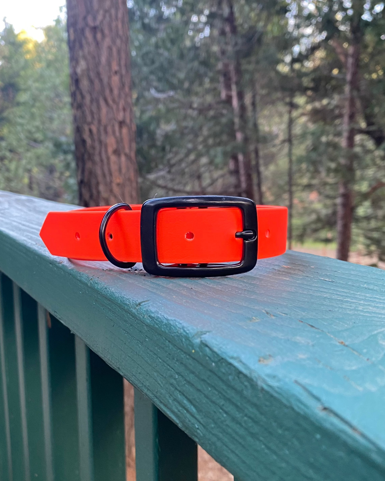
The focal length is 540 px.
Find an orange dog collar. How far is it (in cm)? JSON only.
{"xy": [173, 234], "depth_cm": 26.0}
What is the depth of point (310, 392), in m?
0.160
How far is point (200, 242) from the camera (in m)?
0.262
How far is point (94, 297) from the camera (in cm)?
24.4
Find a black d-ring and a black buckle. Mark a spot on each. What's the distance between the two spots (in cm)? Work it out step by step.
Black d-ring: at (103, 236), depth ≈ 26.7 cm
Black buckle: at (199, 268), depth ≈ 26.3 cm
Gap in the image plane ≈ 5.0 cm
Depth gap = 26.7 − 26.3 = 0.4 cm
Total distance = √(gap in the image plane² + depth gap²) = √(5.0² + 0.4²) = 5.0 cm
